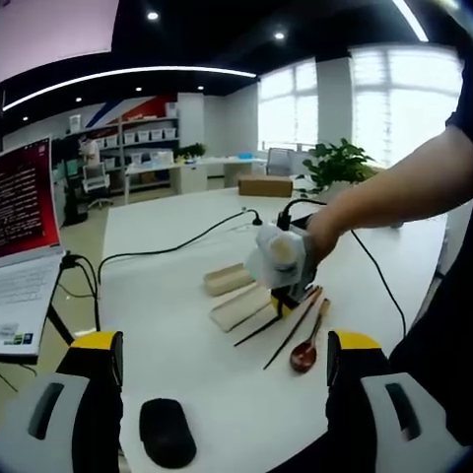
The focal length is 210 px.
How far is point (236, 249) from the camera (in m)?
0.59
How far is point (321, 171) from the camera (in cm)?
104.1
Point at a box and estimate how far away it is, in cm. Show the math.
Pixel: (265, 186)
Edges: (238, 184), (291, 187)
Apparent span = √((291 − 238)² + (187 − 184)²) = 53 px
Physical span ≈ 29.8 cm
Distance from the camera = focal length × physical span ÷ apparent span = 210 × 29.8 ÷ 53 = 118.1 cm
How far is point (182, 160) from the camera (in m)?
3.16
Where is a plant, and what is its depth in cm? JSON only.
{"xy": [340, 163], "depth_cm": 99.3}
